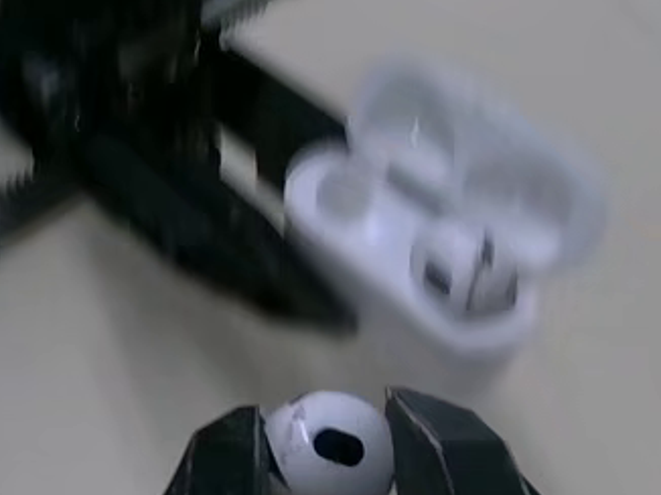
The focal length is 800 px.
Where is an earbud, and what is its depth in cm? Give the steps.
Location: (465, 270)
Opposite edges: (422, 236), (511, 306)
Apparent size = √((511 − 422)² + (306 − 236)²) = 113 px
True size ≈ 2.1 cm
Depth = focal length × true size / apparent size = 800 × 2.1 / 113 = 14.9 cm
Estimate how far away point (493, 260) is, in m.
0.14
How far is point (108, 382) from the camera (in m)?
0.25
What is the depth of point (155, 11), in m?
0.18
